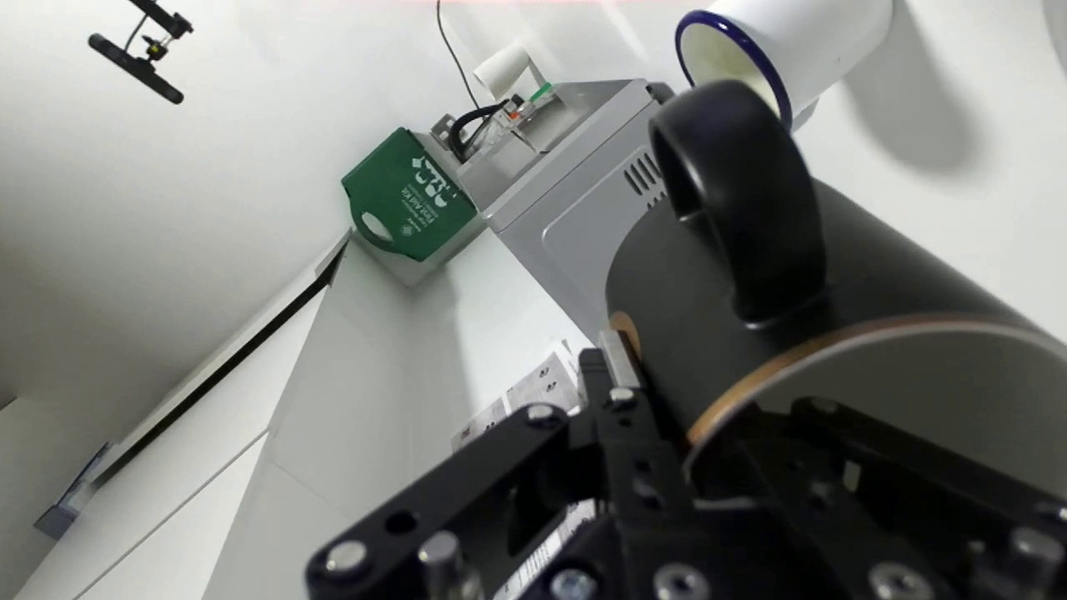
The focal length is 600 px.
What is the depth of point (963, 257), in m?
0.414
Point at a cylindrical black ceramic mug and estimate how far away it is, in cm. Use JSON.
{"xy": [779, 302], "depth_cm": 11.6}
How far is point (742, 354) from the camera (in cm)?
11.6
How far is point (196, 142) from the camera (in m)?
1.324
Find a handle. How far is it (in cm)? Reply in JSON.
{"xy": [728, 155], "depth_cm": 11.2}
